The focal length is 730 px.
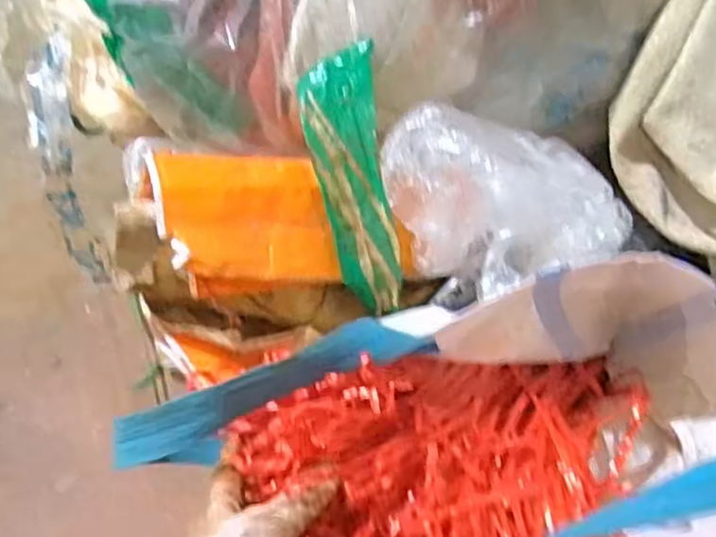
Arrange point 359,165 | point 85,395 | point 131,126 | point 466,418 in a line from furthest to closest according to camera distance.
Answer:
point 131,126 → point 85,395 → point 359,165 → point 466,418

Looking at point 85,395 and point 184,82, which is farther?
point 85,395

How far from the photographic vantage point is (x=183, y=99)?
0.522 meters

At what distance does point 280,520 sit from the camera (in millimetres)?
327

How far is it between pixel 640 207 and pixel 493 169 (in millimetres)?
188

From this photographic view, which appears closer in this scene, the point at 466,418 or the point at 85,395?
the point at 466,418

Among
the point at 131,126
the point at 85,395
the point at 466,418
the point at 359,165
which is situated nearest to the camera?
the point at 466,418

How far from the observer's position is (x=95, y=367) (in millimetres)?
597

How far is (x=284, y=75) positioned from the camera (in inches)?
19.05

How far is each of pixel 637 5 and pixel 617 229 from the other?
0.527 feet

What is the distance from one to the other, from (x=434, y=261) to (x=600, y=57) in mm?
188

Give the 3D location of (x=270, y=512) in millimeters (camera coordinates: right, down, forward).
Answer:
(-39, 111, 330)

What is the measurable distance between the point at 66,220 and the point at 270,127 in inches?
10.93

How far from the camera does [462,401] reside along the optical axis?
418 mm

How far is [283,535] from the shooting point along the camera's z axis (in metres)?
0.323

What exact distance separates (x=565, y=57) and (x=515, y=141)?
0.093 meters

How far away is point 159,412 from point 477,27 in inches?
12.34

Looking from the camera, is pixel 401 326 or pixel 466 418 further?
pixel 401 326

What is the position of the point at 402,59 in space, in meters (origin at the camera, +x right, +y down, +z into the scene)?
(0.029, -0.137, 0.476)

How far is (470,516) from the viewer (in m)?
0.364

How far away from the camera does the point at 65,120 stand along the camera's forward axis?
66.7 centimetres

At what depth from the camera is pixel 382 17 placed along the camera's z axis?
0.465 m

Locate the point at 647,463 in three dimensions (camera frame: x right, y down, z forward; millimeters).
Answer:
(189, 128, 476)
